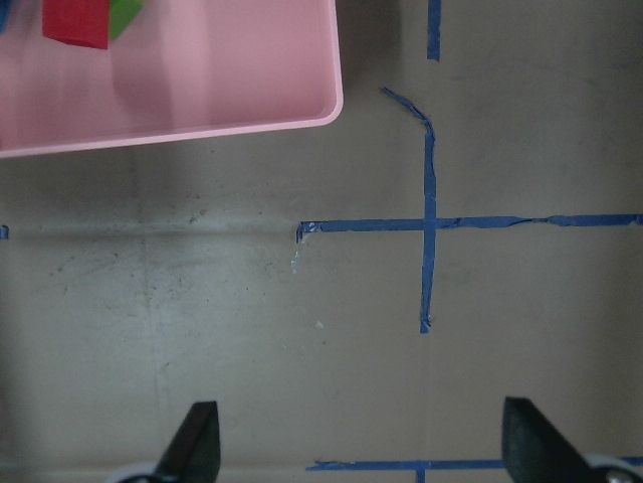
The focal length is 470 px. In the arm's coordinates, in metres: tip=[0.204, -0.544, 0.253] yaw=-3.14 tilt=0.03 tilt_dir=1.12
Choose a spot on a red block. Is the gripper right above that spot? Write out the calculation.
Red block: pixel (74, 22)
Spot straight below the gripper: (341, 266)
Offset right in the picture ≈ -0.178 m
Offset up in the picture ≈ 0.186 m
Picture right, in the arm's axes = (cos(yaw), sin(yaw)) = (cos(-3.14), sin(-3.14)) = (-1.000, -0.002)
Picture up, in the arm's axes = (-sin(yaw), cos(yaw)) = (0.002, -1.000)
Move = offset right × picture right + offset up × picture up = -0.178 × (-1.000, -0.002) + 0.186 × (0.002, -1.000) = (0.178, -0.186) m
New position = tip + move = (0.204, -0.544) + (0.178, -0.186) = (0.382, -0.730) m
Distance to move = √(0.178² + (-0.186)²) = 0.257 m
Lined up (within 0.02 m)? 0.257 ≥ 0.02, so no
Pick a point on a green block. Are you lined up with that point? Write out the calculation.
Green block: pixel (122, 17)
Spot straight below the gripper: (341, 266)
Offset right in the picture ≈ -0.166 m
Offset up in the picture ≈ 0.204 m
Picture right, in the arm's axes = (cos(yaw), sin(yaw)) = (cos(-3.14), sin(-3.14)) = (-1.000, -0.002)
Picture up, in the arm's axes = (-sin(yaw), cos(yaw)) = (0.002, -1.000)
Move = offset right × picture right + offset up × picture up = -0.166 × (-1.000, -0.002) + 0.204 × (0.002, -1.000) = (0.166, -0.204) m
New position = tip + move = (0.204, -0.544) + (0.166, -0.204) = (0.370, -0.748) m
Distance to move = √(0.166² + (-0.204)²) = 0.263 m
Lined up (within 0.02 m)? 0.263 ≥ 0.02, so no
